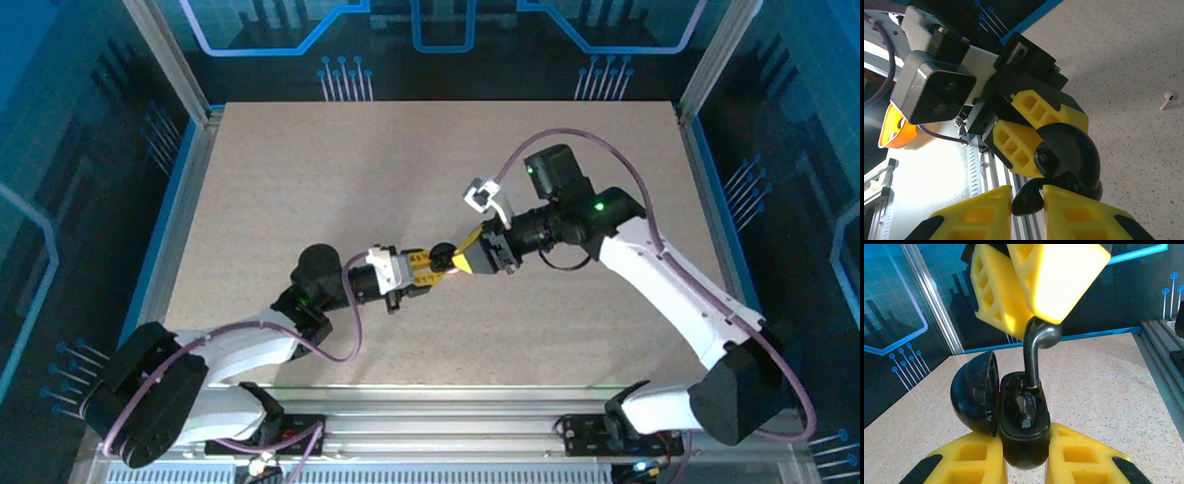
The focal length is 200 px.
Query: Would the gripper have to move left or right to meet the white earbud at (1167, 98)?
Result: right
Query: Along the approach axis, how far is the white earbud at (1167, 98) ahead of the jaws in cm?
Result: 21.5 centimetres
